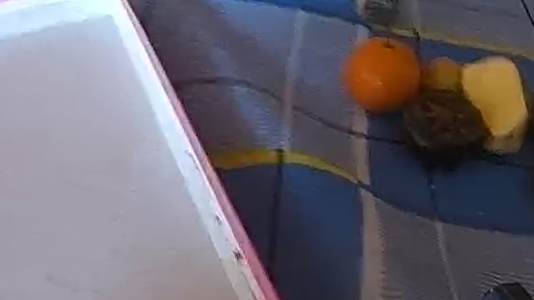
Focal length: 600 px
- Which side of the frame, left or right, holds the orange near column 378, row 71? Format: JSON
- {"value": "right"}
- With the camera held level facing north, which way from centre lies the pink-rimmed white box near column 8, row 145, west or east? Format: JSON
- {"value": "west"}
